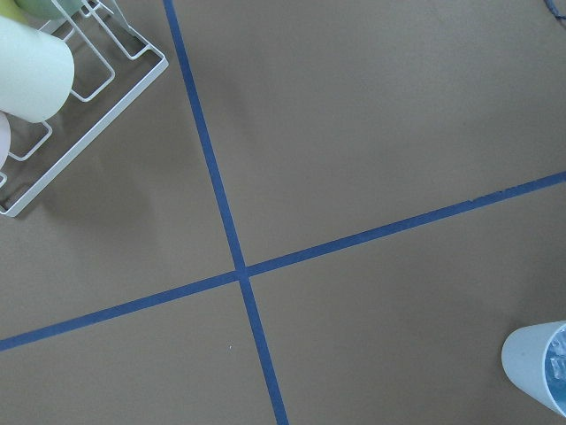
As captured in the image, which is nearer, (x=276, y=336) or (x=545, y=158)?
(x=276, y=336)

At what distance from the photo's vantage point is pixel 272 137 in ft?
1.383

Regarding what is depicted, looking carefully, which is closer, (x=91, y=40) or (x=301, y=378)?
(x=301, y=378)

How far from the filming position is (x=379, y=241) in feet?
1.303

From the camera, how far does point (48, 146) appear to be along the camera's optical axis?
0.425 metres

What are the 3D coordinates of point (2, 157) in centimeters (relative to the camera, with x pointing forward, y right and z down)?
(33.1, -22.7, -4.7)

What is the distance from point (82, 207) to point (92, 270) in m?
0.065

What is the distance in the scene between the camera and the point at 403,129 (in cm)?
41.9

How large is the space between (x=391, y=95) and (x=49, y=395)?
44.1 cm

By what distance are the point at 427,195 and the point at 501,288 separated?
0.110 meters

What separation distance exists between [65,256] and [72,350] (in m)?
0.090

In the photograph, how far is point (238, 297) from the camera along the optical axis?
391 millimetres

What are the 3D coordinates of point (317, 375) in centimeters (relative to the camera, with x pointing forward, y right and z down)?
(37.4, 3.1, 14.6)

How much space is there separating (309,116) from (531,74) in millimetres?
236

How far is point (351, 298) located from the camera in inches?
15.24

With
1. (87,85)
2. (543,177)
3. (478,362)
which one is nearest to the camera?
(478,362)

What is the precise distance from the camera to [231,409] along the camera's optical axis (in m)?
0.371

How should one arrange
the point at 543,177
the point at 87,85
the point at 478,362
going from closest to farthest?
the point at 478,362 < the point at 543,177 < the point at 87,85

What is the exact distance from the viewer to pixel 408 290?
38.7cm

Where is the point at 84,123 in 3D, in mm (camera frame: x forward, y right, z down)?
(428, -207, -95)

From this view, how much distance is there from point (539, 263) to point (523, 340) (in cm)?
8.7

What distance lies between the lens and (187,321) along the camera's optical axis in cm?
38.7

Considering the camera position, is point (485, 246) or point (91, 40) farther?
point (91, 40)
